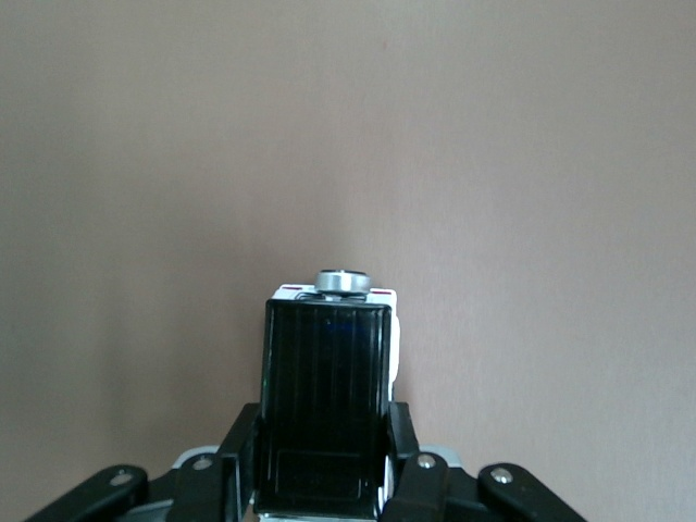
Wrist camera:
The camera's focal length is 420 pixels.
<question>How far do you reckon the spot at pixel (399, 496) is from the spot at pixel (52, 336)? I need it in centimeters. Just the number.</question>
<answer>16.9</answer>
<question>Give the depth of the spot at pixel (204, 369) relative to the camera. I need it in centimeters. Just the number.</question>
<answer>18.3</answer>
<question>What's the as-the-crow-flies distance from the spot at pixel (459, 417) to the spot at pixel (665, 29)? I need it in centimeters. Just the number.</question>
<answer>20.2</answer>
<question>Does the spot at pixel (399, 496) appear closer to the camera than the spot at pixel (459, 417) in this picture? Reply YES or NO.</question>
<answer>YES.</answer>
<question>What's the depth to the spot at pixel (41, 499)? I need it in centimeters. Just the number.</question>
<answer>17.9</answer>
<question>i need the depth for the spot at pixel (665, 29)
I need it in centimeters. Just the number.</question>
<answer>19.5</answer>
